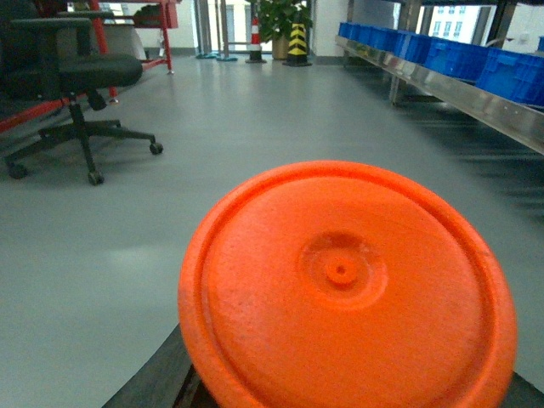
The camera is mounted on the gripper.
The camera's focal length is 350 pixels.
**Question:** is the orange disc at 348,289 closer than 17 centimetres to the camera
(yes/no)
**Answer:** yes

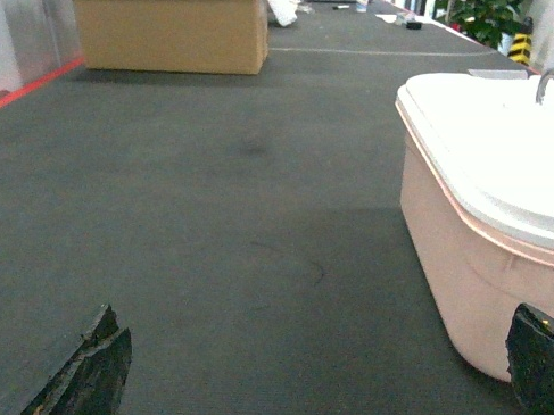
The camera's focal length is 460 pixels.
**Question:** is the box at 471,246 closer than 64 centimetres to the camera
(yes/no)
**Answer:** yes

